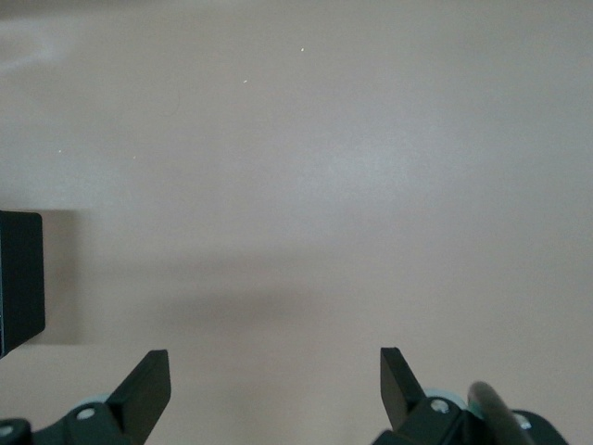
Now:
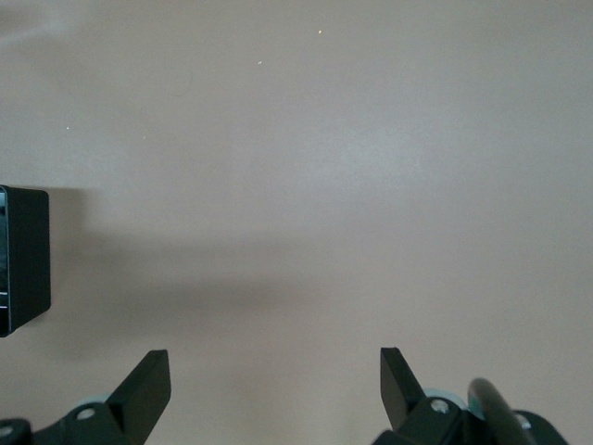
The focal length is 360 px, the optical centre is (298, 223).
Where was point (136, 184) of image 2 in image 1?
[128, 204]
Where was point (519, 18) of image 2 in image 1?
[495, 30]
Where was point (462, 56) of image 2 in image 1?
[442, 67]
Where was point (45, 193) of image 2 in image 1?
[39, 215]
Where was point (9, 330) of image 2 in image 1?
[2, 353]
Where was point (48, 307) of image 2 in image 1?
[43, 328]
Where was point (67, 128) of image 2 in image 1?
[59, 151]
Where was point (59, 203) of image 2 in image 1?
[53, 224]
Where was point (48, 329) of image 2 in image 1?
[43, 350]
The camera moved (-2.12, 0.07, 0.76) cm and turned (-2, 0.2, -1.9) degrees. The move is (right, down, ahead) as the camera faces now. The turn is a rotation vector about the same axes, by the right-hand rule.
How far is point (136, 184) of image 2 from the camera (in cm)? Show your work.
Same point in image 1: (128, 204)
Lens distortion: small
Without the rotation = (128, 204) rotated by (2, -0.2, 1.9) degrees = (127, 186)
Parallax in x = 127 - 136 = -9 px, too small to triangulate
Depth: about 63.7 cm
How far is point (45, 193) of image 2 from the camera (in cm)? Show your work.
Same point in image 1: (39, 215)
Lens distortion: small
Without the rotation = (39, 215) rotated by (2, -0.2, 1.9) degrees = (37, 194)
Parallax in x = 37 - 45 = -8 px, too small to triangulate
Depth: about 63.0 cm
